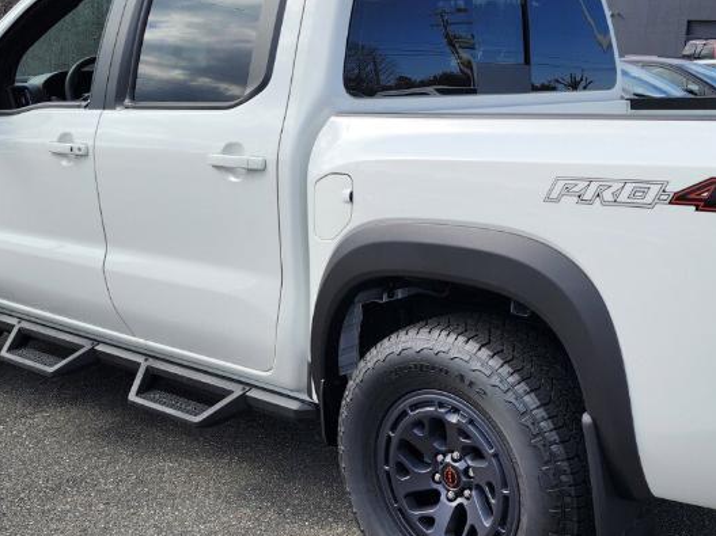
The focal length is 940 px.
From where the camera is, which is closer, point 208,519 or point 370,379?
point 370,379

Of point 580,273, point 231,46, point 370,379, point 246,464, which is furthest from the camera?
point 246,464

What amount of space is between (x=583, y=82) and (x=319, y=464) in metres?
1.88

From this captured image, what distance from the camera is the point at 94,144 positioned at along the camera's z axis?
11.6ft

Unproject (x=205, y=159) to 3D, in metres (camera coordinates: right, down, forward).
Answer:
(-0.48, -0.34, 3.08)

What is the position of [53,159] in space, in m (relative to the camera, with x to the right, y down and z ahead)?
(-1.14, -0.41, 3.73)

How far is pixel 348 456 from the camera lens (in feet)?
9.06

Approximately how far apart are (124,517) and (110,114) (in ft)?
4.66

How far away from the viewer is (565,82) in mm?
3670

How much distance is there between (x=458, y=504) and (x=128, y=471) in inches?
64.7

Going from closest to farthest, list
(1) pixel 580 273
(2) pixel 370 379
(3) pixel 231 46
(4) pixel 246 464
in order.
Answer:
(1) pixel 580 273, (2) pixel 370 379, (3) pixel 231 46, (4) pixel 246 464

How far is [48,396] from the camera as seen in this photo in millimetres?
4620

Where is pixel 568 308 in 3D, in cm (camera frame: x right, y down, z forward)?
(50, 10, 218)

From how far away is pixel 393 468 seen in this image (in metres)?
2.70

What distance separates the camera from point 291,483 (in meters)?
3.57

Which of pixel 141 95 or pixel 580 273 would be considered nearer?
pixel 580 273

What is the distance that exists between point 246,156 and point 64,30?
157cm

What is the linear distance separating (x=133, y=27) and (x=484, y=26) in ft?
4.10

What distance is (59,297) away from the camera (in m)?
3.89

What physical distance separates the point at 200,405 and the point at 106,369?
1783 mm

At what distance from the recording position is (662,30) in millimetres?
54632

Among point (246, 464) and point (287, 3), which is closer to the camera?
point (287, 3)

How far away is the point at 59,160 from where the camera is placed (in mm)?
3707
